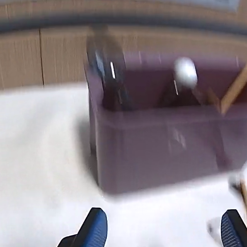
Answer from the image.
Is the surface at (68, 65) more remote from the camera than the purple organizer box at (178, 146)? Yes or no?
yes

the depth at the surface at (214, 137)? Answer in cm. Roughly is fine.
21 cm

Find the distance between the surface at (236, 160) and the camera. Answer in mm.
256 mm

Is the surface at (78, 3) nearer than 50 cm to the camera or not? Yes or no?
yes

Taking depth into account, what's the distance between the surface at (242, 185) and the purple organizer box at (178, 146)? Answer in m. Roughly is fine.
0.12 m

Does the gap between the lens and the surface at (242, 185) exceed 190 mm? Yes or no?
yes

